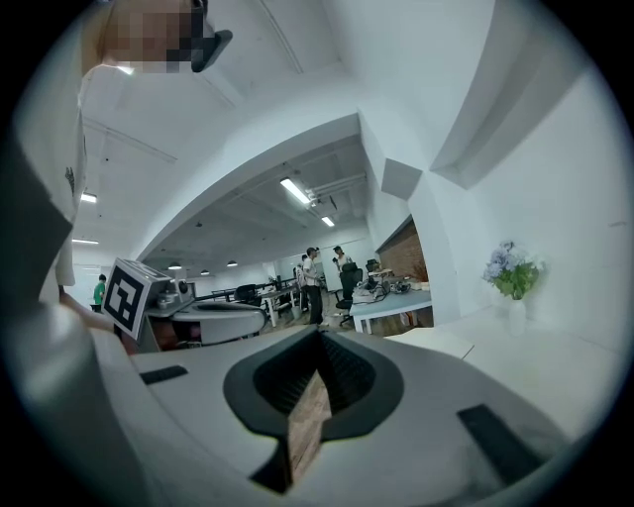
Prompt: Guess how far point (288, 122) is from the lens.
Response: It's roughly 37.7 in from the lens.

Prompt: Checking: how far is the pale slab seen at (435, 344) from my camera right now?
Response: About 16.0 in from the camera.

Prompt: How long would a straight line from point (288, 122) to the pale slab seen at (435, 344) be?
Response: Around 63.8 in, point to point.

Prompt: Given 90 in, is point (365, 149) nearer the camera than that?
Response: yep

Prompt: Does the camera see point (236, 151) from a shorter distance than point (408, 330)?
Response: yep

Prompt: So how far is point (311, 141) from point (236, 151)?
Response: It comes to 28.8 in.

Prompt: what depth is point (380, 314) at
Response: It's roughly 40.4 in from the lens.

